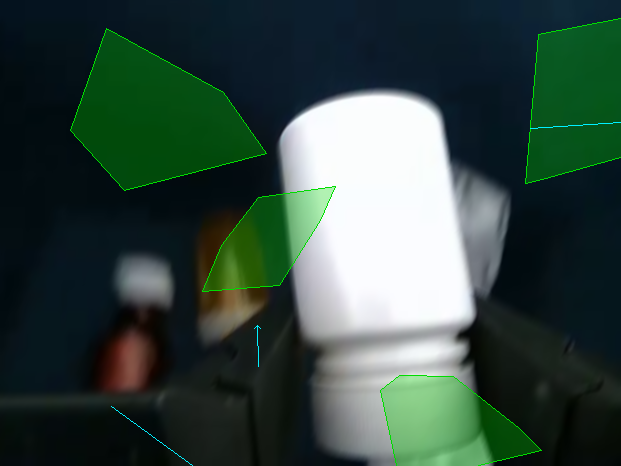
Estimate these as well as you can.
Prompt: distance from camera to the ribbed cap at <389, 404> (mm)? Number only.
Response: 77

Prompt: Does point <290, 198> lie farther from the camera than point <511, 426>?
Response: yes

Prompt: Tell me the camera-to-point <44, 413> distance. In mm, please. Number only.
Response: 36

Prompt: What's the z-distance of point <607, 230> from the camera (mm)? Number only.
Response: 243

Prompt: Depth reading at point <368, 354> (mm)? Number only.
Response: 82

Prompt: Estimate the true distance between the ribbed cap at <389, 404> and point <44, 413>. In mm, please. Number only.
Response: 58

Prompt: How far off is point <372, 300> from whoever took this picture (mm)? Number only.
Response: 80

